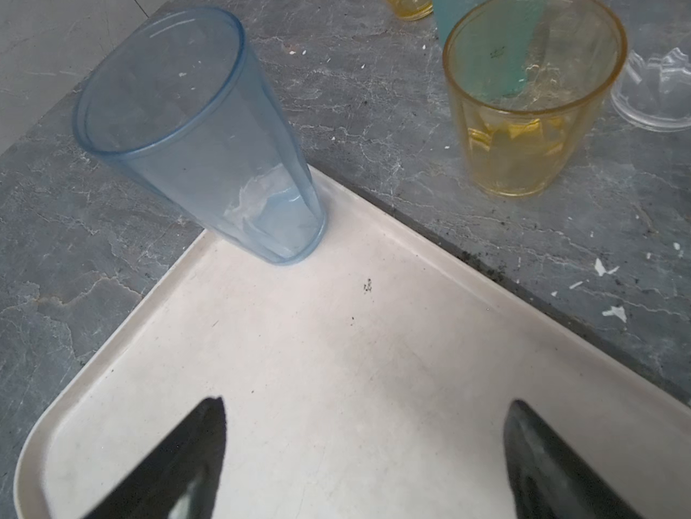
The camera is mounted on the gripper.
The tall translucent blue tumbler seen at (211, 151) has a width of 0.067 m.
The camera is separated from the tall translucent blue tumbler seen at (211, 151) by 0.148 m.
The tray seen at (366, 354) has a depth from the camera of 0.219 m.
